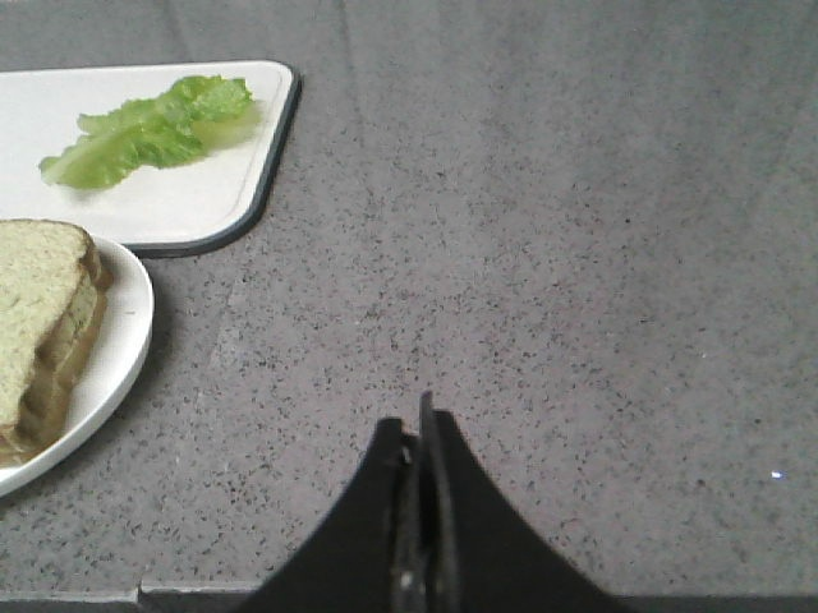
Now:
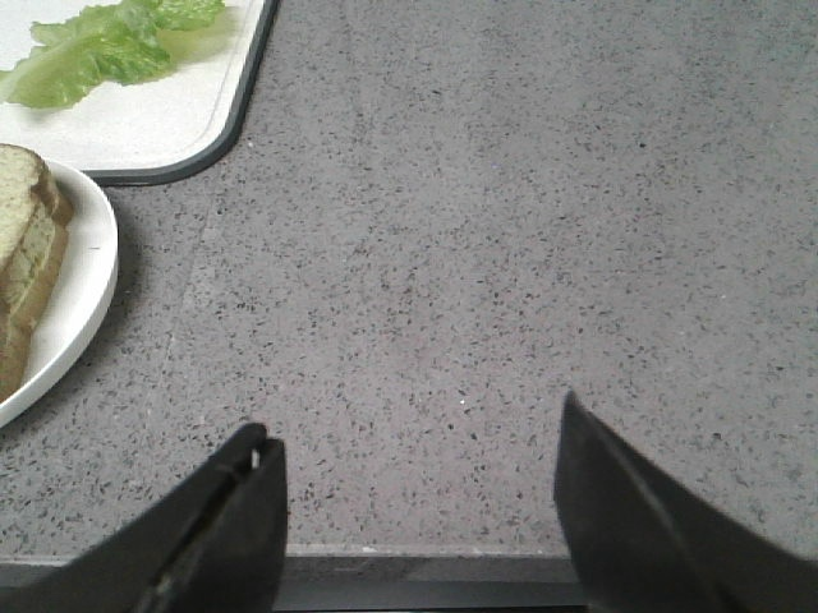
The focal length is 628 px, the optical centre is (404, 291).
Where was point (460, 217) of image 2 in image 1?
[463, 284]
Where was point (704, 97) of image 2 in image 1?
[683, 178]
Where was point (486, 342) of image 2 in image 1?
[487, 397]
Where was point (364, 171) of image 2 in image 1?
[376, 244]
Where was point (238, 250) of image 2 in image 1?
[260, 314]
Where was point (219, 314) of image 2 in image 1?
[242, 372]
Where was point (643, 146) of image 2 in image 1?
[628, 221]
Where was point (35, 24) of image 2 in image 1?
[82, 116]
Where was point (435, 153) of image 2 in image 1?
[439, 228]
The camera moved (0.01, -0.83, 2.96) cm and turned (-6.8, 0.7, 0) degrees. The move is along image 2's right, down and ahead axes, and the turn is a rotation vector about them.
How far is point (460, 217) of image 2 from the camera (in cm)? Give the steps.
In image 1: (463, 284)
Lens distortion: small
Without the rotation = (463, 284) rotated by (6.8, -0.7, 0) degrees = (456, 209)
Disparity in y = 209 - 217 = -8 px, too small to triangulate
Depth ~ 32.5 cm
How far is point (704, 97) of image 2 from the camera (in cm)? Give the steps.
In image 1: (683, 178)
Lens distortion: small
Without the rotation = (683, 178) rotated by (6.8, -0.7, 0) degrees = (682, 100)
Disparity in x = 682 - 704 = -22 px
Pixels from centre = 682 - 404 = 278 px
Depth = (focal length * move right - pixels from centre * move ahead) / disparity = (628 * 0.01 - 278 * 2.96) / (-22) = (6.28 - 822.88) / (-22) = -816.6 / (-22) = 37.1 cm
